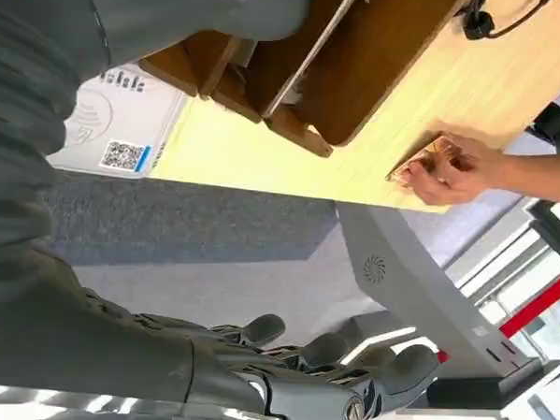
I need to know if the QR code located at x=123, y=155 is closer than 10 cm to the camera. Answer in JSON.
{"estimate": false}
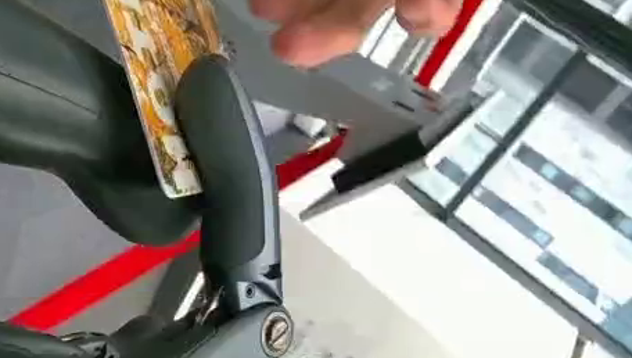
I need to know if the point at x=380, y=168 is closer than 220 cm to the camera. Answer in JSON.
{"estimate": true}
